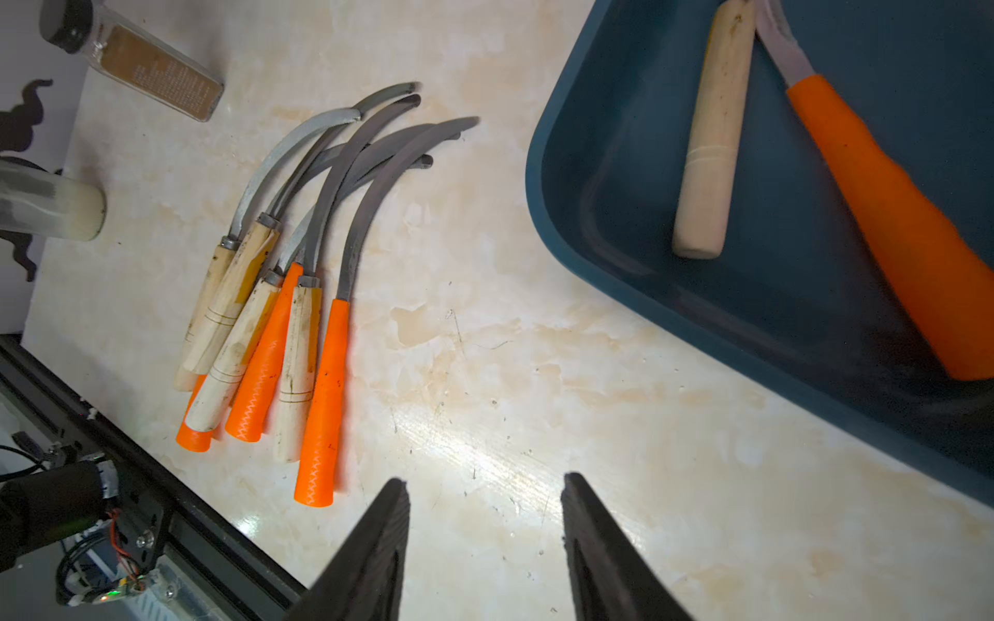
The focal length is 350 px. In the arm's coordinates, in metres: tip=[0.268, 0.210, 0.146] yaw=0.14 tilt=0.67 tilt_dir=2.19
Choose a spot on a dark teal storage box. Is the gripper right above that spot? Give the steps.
Dark teal storage box: pixel (592, 188)
Going straight down, the gripper lands at: (560, 413)
Error right in the image: about 0.024 m
Error up in the image: about 0.131 m
Image right, in the arm's axes = (cos(yaw), sin(yaw)) = (cos(0.14), sin(0.14)) = (0.990, 0.140)
Image up, in the arm's axes = (-sin(yaw), cos(yaw)) = (-0.140, 0.990)
Move = error right * image right + error up * image up = 0.024 * (0.990, 0.140) + 0.131 * (-0.140, 0.990) = (0.005, 0.133) m
Target = tip + move = (0.268, 0.210) + (0.005, 0.133) = (0.273, 0.343) m
Length of the move = sqrt(0.005^2 + 0.133^2) = 0.133 m
Lined up (within 0.02 m)? 0.133 >= 0.02, so no
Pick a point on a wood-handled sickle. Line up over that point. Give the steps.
Wood-handled sickle: pixel (709, 133)
Going straight down, the gripper lands at: (560, 413)
Error right in the image: about 0.084 m
Error up in the image: about 0.142 m
Image right, in the arm's axes = (cos(yaw), sin(yaw)) = (cos(0.14), sin(0.14)) = (0.990, 0.140)
Image up, in the arm's axes = (-sin(yaw), cos(yaw)) = (-0.140, 0.990)
Move = error right * image right + error up * image up = 0.084 * (0.990, 0.140) + 0.142 * (-0.140, 0.990) = (0.063, 0.152) m
Target = tip + move = (0.268, 0.210) + (0.063, 0.152) = (0.331, 0.362) m
Length of the move = sqrt(0.063^2 + 0.152^2) = 0.165 m
Lined up before the move (within 0.02 m)? 0.165 >= 0.02, so no
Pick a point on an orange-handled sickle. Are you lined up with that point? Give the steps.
Orange-handled sickle: pixel (888, 214)
Going straight down, the gripper lands at: (560, 413)
Error right in the image: about 0.154 m
Error up in the image: about 0.096 m
Image right, in the arm's axes = (cos(yaw), sin(yaw)) = (cos(0.14), sin(0.14)) = (0.990, 0.140)
Image up, in the arm's axes = (-sin(yaw), cos(yaw)) = (-0.140, 0.990)
Move = error right * image right + error up * image up = 0.154 * (0.990, 0.140) + 0.096 * (-0.140, 0.990) = (0.139, 0.117) m
Target = tip + move = (0.268, 0.210) + (0.139, 0.117) = (0.407, 0.327) m
Length of the move = sqrt(0.139^2 + 0.117^2) = 0.182 m
Lined up (within 0.02 m)? 0.182 >= 0.02, so no
